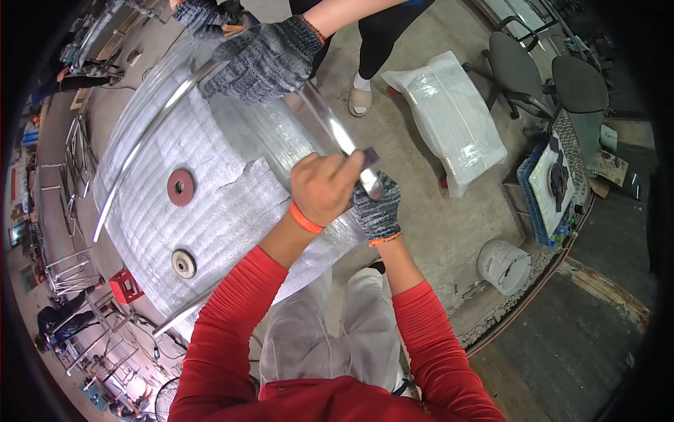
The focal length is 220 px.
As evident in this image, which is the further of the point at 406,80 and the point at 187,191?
the point at 406,80

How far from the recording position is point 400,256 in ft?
1.106

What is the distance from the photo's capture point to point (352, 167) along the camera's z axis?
0.797 ft

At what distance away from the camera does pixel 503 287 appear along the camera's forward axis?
1176 mm

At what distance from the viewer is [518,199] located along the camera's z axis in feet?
3.504

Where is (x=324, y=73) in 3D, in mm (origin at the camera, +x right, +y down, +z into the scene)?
(-56, -824, 989)

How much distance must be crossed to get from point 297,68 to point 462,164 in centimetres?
100.2

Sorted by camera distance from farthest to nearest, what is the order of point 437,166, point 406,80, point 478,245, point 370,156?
point 478,245
point 437,166
point 406,80
point 370,156

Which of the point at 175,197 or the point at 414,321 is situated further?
the point at 175,197

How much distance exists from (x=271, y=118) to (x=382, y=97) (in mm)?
907

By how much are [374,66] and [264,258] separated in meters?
0.967

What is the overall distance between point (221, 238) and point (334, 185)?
294 mm

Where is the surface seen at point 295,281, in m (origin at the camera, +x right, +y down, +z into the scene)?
(-0.081, 0.123, 0.441)

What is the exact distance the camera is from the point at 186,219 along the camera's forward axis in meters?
0.405

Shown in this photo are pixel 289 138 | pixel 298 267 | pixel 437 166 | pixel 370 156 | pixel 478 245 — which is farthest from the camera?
pixel 478 245

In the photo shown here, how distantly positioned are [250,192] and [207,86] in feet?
0.741

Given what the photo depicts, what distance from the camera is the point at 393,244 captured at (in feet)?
1.126

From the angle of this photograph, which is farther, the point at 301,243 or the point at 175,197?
the point at 175,197

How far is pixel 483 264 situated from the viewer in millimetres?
1186

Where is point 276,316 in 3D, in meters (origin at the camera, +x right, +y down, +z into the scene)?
(-0.198, 0.319, 0.669)

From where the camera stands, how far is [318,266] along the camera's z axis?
438 millimetres

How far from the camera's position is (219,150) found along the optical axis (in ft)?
1.124

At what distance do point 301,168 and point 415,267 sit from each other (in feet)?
0.793
